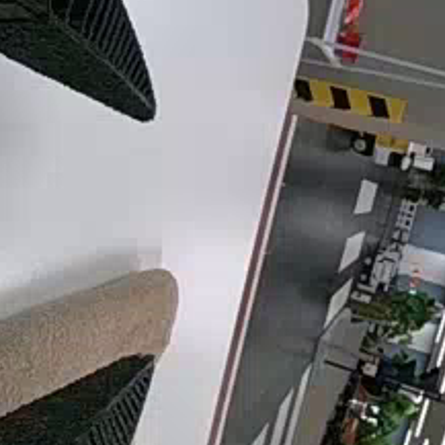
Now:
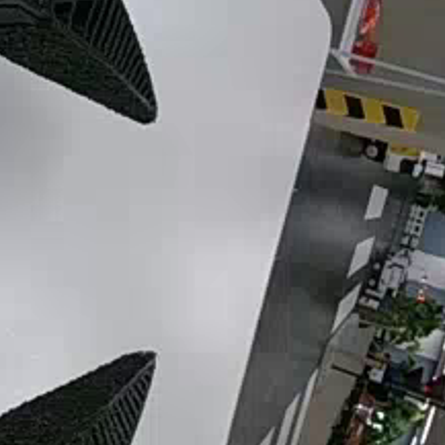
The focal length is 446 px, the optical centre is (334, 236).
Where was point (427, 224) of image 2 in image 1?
[417, 218]
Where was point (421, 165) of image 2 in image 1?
[409, 158]
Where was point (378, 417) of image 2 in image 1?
[372, 411]
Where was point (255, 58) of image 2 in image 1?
[226, 29]
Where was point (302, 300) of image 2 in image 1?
[294, 296]
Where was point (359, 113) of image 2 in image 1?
[345, 105]
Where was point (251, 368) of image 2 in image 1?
[243, 364]
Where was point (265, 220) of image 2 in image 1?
[244, 200]
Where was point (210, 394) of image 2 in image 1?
[192, 379]
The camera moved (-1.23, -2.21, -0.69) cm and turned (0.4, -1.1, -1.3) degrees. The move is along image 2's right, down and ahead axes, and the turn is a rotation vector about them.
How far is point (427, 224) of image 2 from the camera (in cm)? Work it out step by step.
Same point in image 1: (417, 218)
Lens distortion: small
Without the rotation = (417, 218) rotated by (-0.4, 1.1, 1.3) degrees = (426, 223)
Shift in x = 426 - 427 = -1 px, too small to triangulate
Estimated depth ≈ 1353.1 cm
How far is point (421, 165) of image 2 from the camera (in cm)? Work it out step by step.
Same point in image 1: (409, 158)
Lens distortion: small
Without the rotation = (409, 158) rotated by (-0.4, 1.1, 1.3) degrees = (419, 163)
Shift in x = 419 - 421 = -2 px, too small to triangulate
Estimated depth ≈ 509.1 cm
